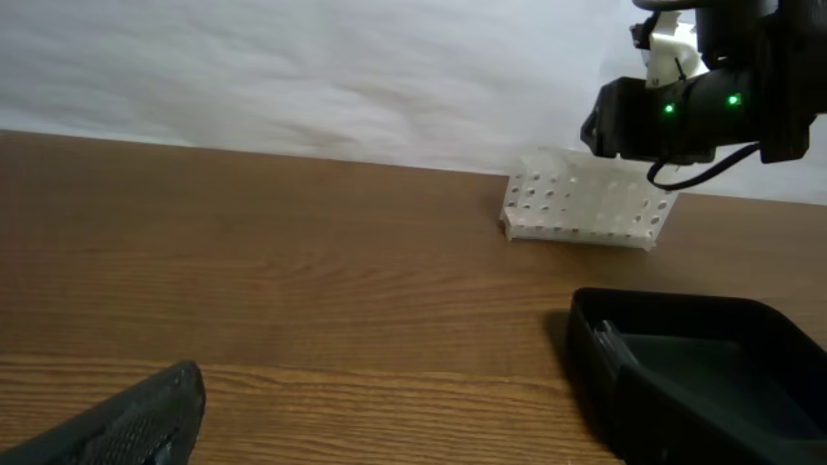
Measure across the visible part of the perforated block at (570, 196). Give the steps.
Physical span ≈ 18.7 cm
Edges: (506, 191), (672, 205)
Apparent span = √((672 - 506)² + (205 - 191)²) = 167 px
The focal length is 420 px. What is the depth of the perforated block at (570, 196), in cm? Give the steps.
Distance = focal length × physical span / apparent span = 420 × 18.7 / 167 = 47.0 cm
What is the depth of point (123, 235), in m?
0.410
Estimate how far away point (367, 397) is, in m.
0.284
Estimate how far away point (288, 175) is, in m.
0.563
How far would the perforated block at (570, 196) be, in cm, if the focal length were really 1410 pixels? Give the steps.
Distance = focal length × physical span / apparent span = 1410 × 18.7 / 167 = 157.9 cm
